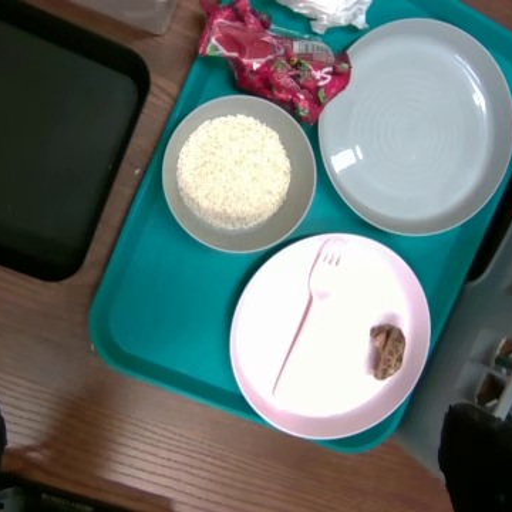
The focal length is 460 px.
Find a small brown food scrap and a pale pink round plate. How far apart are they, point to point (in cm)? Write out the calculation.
Small brown food scrap: pixel (387, 339), depth ≈ 42.4 cm
Pale pink round plate: pixel (330, 400), depth ≈ 43.0 cm
Difference across the image ≈ 7.7 cm
Depth difference = 43.0 − 42.4 = 0.6 cm
Total distance = √(difference across the image² + depth difference²) = √(7.7² + 0.6²) = 7.7 cm
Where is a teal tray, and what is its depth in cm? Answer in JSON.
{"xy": [172, 282], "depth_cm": 40.2}
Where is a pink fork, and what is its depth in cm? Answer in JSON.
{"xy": [322, 279], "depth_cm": 41.7}
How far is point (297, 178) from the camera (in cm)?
38.3
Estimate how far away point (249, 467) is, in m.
0.433
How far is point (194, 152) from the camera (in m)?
0.380
